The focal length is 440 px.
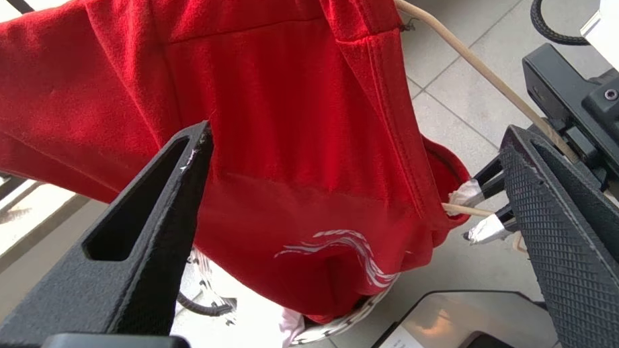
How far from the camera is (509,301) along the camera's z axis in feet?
2.296

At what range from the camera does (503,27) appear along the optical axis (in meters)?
1.212

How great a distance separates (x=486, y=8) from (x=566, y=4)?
22.3 cm

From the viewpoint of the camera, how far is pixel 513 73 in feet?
3.795

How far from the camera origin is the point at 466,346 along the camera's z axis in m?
0.696

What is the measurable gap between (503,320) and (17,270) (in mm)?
976

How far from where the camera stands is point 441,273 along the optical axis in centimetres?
101.0

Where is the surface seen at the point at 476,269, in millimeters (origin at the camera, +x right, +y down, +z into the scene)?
(380, 217, 994)

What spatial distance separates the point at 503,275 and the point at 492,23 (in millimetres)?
714

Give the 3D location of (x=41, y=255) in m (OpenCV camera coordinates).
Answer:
(-0.593, 0.180, 0.981)

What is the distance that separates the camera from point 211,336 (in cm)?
98.8

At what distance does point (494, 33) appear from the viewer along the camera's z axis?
3.968 ft

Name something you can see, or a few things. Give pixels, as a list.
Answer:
- white woven basket [339,324]
- red T-shirt [265,109]

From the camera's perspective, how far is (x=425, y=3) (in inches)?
50.48
